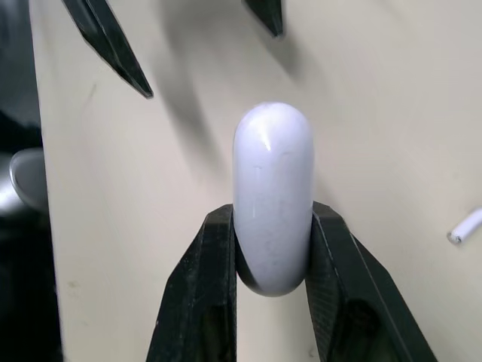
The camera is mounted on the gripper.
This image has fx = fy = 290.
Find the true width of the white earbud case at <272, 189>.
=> 0.020 meters
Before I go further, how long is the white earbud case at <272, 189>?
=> 0.049 meters
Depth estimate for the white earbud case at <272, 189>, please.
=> 0.068 meters
